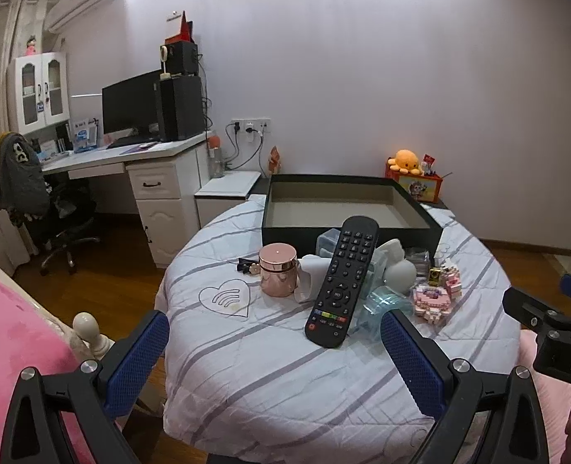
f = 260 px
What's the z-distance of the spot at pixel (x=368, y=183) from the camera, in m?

0.55 m.

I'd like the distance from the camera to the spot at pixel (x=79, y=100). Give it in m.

1.45 m.

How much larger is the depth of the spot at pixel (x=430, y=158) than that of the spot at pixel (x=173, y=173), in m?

0.28 m.

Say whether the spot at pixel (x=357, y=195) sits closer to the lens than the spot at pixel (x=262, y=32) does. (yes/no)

Yes.

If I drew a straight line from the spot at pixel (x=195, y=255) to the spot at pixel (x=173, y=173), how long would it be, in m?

0.91 m.

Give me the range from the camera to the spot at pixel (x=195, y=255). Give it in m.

0.37 m.

